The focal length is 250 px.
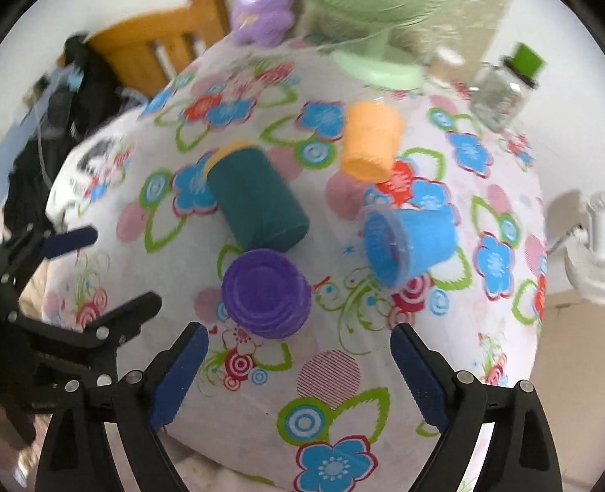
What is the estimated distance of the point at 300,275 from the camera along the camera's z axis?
0.155 m

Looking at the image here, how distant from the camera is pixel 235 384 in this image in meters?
0.202

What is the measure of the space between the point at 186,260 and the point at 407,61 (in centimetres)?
48.9

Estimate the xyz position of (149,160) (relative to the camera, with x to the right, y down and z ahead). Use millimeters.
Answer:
(-215, -124, 285)

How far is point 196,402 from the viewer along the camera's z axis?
0.194m

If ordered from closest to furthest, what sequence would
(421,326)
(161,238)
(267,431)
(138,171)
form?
(267,431), (421,326), (161,238), (138,171)

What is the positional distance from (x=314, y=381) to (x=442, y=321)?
5.69 inches

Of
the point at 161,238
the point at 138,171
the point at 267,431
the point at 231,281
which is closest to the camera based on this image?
the point at 231,281

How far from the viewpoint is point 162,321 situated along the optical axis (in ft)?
0.722

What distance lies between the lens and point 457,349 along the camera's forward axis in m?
0.207

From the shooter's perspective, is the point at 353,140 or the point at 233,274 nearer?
the point at 233,274

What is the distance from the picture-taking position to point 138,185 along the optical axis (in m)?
0.273

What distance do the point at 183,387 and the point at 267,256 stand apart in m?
0.097

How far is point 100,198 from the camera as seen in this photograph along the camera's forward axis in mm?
270

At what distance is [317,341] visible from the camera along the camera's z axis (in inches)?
8.48

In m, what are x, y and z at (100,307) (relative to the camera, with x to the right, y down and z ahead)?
(-0.253, 0.074, 0.222)

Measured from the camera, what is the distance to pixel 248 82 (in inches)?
13.01

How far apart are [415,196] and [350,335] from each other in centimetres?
17.3

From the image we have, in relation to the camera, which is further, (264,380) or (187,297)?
(187,297)

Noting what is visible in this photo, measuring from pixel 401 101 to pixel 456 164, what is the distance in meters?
0.132

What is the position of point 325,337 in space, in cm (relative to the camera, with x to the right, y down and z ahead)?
(2.2, 8.5, 21.6)

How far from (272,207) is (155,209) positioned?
16.6cm
